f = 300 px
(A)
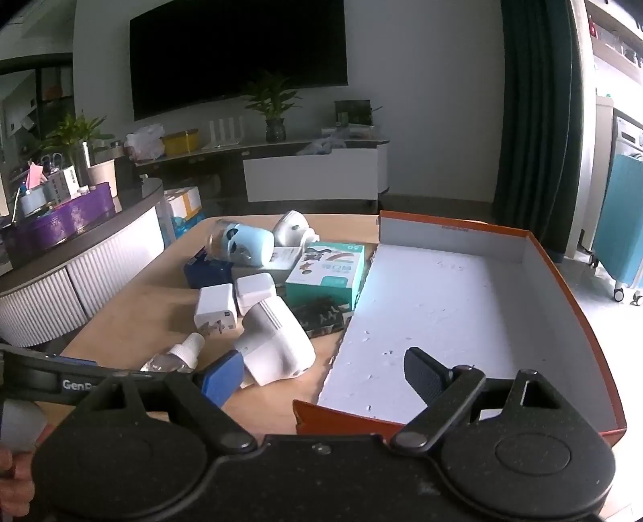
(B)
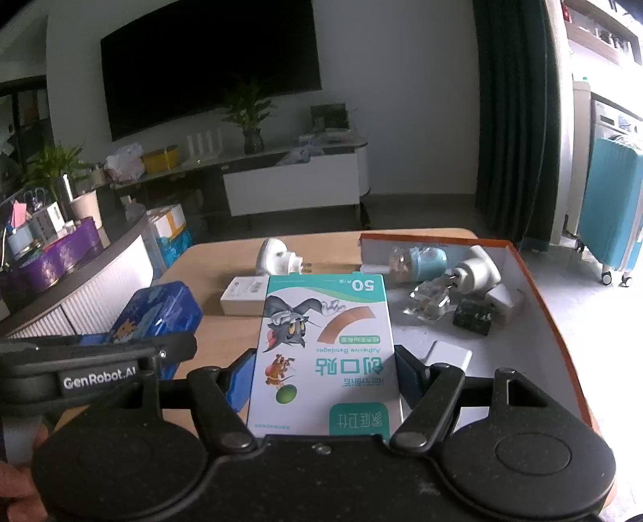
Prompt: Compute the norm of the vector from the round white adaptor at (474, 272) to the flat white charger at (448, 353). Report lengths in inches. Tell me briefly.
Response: 4.4 inches

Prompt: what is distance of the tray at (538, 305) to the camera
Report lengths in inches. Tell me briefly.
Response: Depth: 10.2 inches.

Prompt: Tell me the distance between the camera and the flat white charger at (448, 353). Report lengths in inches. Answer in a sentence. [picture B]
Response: Its depth is about 9.9 inches.

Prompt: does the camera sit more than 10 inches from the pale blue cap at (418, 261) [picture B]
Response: yes

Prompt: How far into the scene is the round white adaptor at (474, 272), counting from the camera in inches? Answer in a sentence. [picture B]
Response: The camera is 12.3 inches from the round white adaptor at (474, 272).

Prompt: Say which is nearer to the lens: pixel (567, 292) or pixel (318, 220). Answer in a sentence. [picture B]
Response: The closer one is pixel (567, 292).

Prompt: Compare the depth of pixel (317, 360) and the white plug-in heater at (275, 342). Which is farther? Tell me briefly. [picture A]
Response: Pixel (317, 360), I'd say.

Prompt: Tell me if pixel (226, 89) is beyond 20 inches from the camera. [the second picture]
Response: yes

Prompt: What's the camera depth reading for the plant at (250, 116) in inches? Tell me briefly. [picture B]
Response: Approximately 48.9 inches.

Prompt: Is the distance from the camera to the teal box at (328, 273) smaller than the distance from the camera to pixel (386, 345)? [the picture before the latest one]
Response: no

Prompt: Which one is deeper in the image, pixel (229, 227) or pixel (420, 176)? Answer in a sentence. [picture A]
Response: The farther one is pixel (420, 176).

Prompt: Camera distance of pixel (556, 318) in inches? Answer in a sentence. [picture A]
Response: It's roughly 9.1 inches from the lens.

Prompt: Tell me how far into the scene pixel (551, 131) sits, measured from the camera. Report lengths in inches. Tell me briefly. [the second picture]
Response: Maybe 31.8 inches.

